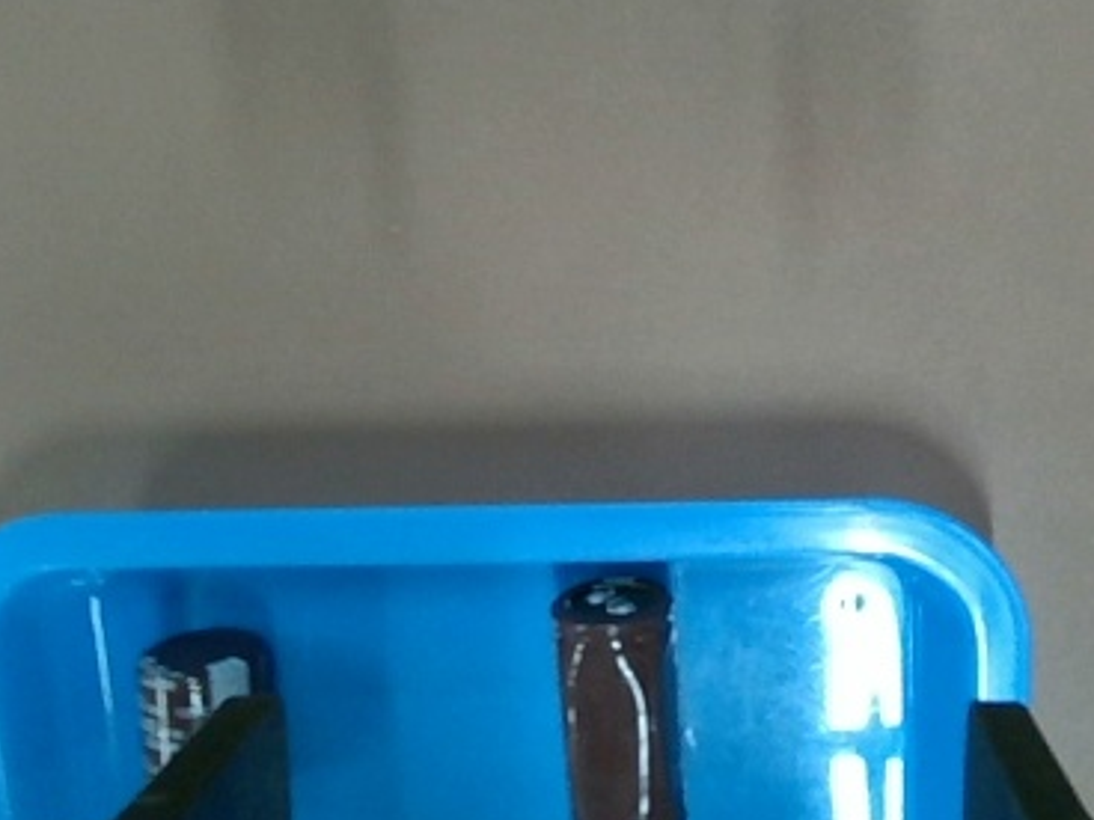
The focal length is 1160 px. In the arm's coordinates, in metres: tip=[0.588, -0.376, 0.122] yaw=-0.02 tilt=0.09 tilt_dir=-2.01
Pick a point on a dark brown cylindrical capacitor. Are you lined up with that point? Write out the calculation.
Dark brown cylindrical capacitor: at (613, 619)
Going straight down, the gripper lands at: (669, 527)
Gap right in the picture ≈ -0.014 m
Gap up in the picture ≈ -0.024 m
Picture right, in the arm's axes = (cos(yaw), sin(yaw)) = (cos(-0.02), sin(-0.02)) = (1.000, -0.020)
Picture up, in the arm's axes = (-sin(yaw), cos(yaw)) = (0.020, 1.000)
Move = gap right × picture right + gap up × picture up = -0.014 × (1.000, -0.020) + (-0.024) × (0.020, 1.000) = (-0.014, -0.024) m
Target = tip + move = (0.588, -0.376) + (-0.014, -0.024) = (0.574, -0.400) m
Distance to move = √((-0.014)² + (-0.024)²) = 0.028 m
Lined up (within 0.02 m)? 0.028 ≥ 0.02, so no
